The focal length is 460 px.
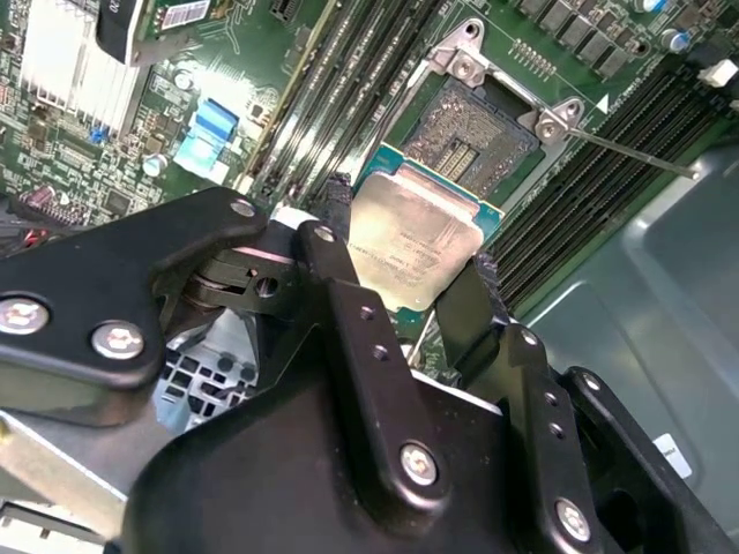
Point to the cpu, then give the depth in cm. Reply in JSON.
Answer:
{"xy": [426, 225], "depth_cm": 14.1}

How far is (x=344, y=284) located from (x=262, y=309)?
0.026m

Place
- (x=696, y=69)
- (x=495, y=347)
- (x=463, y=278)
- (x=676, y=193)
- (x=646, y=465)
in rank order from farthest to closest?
(x=676, y=193)
(x=696, y=69)
(x=463, y=278)
(x=495, y=347)
(x=646, y=465)

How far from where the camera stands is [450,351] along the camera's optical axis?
0.454 ft

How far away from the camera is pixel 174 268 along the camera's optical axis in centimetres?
8.3

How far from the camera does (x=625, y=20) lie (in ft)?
0.581

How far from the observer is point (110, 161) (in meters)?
0.223

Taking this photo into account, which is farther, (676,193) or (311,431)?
(676,193)

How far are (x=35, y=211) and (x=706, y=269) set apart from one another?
0.314 m

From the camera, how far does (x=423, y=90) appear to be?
0.641ft

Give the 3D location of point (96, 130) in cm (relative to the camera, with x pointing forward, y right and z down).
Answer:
(21.3, -12.7, -6.8)

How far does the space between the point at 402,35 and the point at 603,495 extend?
0.565 ft

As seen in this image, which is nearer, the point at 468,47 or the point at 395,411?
the point at 395,411

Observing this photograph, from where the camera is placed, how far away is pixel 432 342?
0.279m

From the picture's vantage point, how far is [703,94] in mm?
182

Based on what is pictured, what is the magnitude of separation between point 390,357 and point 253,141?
0.542ft

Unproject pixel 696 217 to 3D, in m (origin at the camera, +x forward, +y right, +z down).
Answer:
(0.198, 0.144, -0.025)

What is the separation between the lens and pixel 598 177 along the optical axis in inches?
8.26
